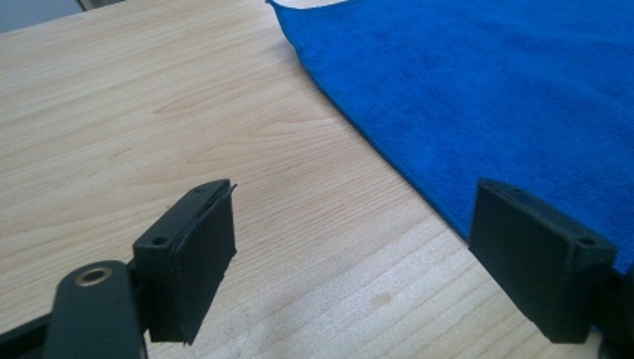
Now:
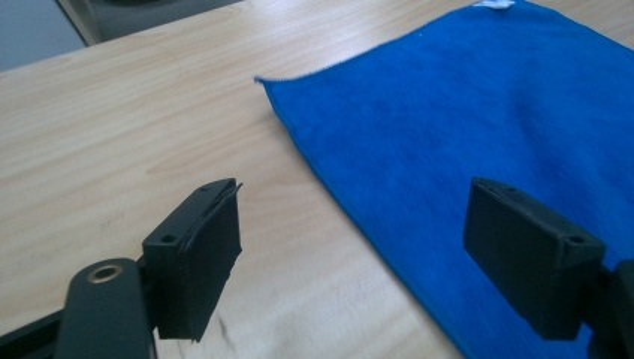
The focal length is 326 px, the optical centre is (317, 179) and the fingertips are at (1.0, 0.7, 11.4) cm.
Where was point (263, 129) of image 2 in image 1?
[270, 75]
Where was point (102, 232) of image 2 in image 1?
[108, 162]
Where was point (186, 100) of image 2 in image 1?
[193, 52]
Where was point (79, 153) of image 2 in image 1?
[89, 97]
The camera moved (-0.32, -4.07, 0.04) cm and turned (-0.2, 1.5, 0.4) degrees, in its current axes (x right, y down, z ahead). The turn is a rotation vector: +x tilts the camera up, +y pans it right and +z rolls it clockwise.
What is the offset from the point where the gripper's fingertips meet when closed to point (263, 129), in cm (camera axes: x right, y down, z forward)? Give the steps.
In image 1: (270, 75)
Lens distortion: small
With the camera's turn undone = (270, 75) rotated by (0.2, -1.5, -0.4) degrees = (260, 74)
Parallax in y = 74 − 129 = -55 px
Pixels from centre = 74 − 179 = -105 px
Depth = (focal length × move down − pixels from centre × move ahead) ÷ parallax = (326 × (-4.07) − (-105) × 0.04) ÷ (-55) = (-1326.82 − (-4.2)) ÷ (-55) = -1322.62 ÷ (-55) = 24.0 cm
Right of the camera = (x − centre x) × depth ÷ focal length = (263 − 317) × 24.0 ÷ 326 = -4.0 cm
Down from the camera = (y − centre y) × depth ÷ focal length = (129 − 179) × 24.0 ÷ 326 = -3.7 cm
Offset = (right, down, depth) − fingertips = (-4.0, -3.7, 24.0) − (1.0, 0.7, 11.4) = (-5.0, -4.4, 12.6) cm
Between the fingers? no
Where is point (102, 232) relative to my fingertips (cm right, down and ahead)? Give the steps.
In image 1: (108, 162)
Lens distortion: small
With the camera's turn undone = (108, 162) rotated by (0.2, -1.5, -0.4) degrees = (96, 162)
Parallax in y = 162 − 232 = -70 px
Pixels from centre = 162 − 179 = -17 px
Depth = (focal length × move down − pixels from centre × move ahead) ÷ parallax = (326 × (-4.07) − (-17) × 0.04) ÷ (-70) = (-1326.82 − (-0.68)) ÷ (-70) = -1326.14 ÷ (-70) = 18.9 cm
Right of the camera ≈ -12.6 cm
Down from the camera ≈ 3.1 cm
Offset = (right, down, depth) − fingertips = (-12.6, 3.1, 18.9) − (1.0, 0.7, 11.4) = (-13.6, 2.4, 7.5) cm
Between the fingers? no
